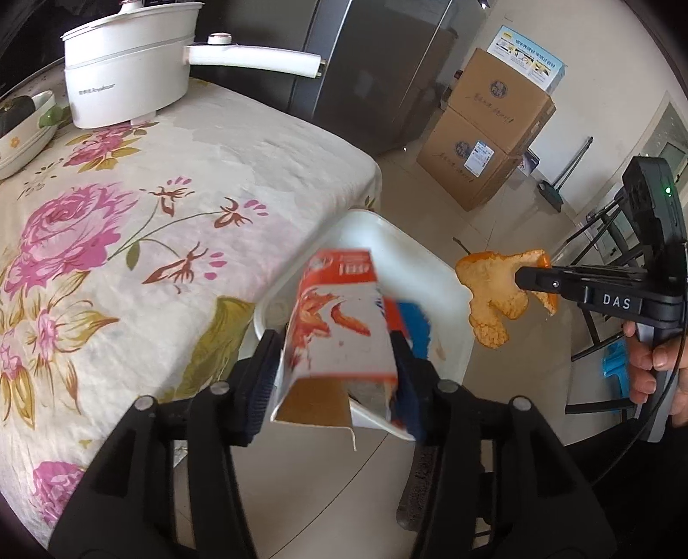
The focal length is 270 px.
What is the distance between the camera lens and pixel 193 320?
0.15m

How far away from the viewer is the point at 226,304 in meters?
0.17

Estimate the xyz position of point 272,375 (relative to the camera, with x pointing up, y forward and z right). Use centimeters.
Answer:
(-4.1, 9.7, -2.4)

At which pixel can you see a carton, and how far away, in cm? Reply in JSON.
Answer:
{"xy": [340, 327], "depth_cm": 10.6}

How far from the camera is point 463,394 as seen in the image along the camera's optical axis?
2.76 inches

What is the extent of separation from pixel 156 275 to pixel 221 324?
0.06 metres

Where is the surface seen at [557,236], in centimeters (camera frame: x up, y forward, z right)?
(23.3, 131.5, 154.1)

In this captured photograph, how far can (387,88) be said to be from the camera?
568 millimetres

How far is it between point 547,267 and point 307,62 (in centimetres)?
37.8

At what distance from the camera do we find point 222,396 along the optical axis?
0.07m

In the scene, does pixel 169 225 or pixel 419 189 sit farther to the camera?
pixel 419 189

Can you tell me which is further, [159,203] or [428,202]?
[428,202]

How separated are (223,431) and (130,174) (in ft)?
0.91

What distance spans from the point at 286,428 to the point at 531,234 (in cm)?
143.7

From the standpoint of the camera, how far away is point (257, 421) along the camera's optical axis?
75 mm

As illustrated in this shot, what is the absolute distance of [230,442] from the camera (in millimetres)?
63

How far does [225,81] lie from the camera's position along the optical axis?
0.51 metres

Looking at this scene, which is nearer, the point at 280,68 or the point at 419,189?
the point at 280,68
